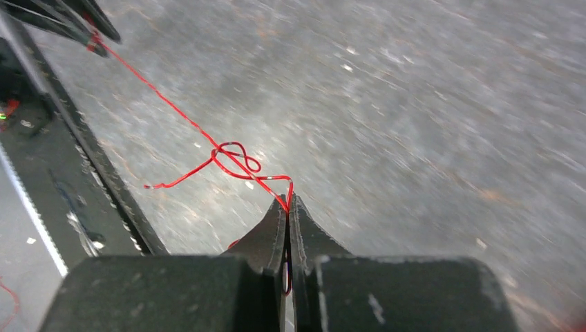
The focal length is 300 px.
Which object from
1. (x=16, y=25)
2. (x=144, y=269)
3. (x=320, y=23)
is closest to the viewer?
(x=144, y=269)

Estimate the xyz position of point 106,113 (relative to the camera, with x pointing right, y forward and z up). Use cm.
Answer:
(-29.2, 46.7, 8.4)

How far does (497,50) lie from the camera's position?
362 mm

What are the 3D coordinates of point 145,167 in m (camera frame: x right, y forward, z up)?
(-0.216, 0.440, -0.002)

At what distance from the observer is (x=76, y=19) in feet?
0.905

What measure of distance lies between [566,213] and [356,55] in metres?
0.303

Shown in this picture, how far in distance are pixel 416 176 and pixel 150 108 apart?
0.390m

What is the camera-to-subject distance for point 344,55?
1.310 ft

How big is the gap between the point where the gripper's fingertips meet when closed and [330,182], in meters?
0.239

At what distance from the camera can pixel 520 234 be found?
333 millimetres

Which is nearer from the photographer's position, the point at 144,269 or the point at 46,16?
the point at 144,269

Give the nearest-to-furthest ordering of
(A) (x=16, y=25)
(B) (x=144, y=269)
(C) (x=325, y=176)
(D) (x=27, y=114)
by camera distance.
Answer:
(B) (x=144, y=269)
(C) (x=325, y=176)
(D) (x=27, y=114)
(A) (x=16, y=25)

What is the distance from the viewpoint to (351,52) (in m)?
0.398

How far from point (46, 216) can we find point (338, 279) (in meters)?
0.579

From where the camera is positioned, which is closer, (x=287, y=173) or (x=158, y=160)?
(x=287, y=173)

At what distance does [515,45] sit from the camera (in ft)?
1.174

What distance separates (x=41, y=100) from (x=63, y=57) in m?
0.080

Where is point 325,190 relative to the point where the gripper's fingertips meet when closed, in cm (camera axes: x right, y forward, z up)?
(4.5, 23.4, -1.3)

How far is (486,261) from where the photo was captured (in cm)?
33.7

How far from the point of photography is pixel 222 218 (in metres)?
0.406

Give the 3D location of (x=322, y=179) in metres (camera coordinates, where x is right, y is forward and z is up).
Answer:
(0.040, 0.386, -0.017)

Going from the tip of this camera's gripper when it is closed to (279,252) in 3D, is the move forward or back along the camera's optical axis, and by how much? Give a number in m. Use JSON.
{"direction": "back", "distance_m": 0.068}

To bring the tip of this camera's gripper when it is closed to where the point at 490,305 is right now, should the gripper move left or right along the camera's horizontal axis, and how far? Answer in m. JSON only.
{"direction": "right", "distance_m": 0.022}

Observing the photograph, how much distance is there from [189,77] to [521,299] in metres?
0.505

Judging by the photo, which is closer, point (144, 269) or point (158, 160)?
point (144, 269)

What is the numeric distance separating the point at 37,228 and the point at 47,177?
0.081 meters

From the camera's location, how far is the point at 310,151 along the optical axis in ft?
1.290
